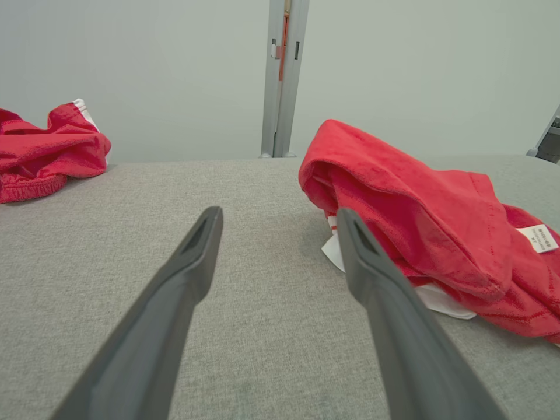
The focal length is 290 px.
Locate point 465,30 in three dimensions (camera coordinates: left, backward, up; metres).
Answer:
(-0.459, -0.682, 0.443)

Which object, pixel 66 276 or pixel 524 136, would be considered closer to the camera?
pixel 66 276

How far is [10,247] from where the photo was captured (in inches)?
9.05

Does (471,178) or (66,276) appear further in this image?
(471,178)

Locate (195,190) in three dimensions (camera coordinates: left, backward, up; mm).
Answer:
(97, -324, 23)

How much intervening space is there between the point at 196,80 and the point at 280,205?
0.417 metres

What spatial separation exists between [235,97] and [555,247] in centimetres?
58.1

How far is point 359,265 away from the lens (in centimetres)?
8.1

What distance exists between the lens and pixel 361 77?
2.226 ft

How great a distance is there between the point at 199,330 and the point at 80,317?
0.271 feet

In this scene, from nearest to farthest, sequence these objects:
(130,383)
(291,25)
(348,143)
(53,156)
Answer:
1. (130,383)
2. (348,143)
3. (53,156)
4. (291,25)

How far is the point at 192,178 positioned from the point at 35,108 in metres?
0.442

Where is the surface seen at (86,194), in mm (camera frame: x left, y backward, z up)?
(211, -301, 17)

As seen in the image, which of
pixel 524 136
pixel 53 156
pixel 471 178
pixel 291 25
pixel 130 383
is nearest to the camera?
pixel 130 383

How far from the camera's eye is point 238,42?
22.13 inches

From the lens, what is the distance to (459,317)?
21.6 centimetres

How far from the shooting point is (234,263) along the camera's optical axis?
239 mm

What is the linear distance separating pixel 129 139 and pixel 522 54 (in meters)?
1.060

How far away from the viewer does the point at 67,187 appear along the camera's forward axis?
31.1 centimetres

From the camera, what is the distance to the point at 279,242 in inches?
10.41

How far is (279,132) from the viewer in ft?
2.319

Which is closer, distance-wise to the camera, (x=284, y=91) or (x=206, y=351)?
(x=206, y=351)

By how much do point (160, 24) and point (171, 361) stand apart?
618mm
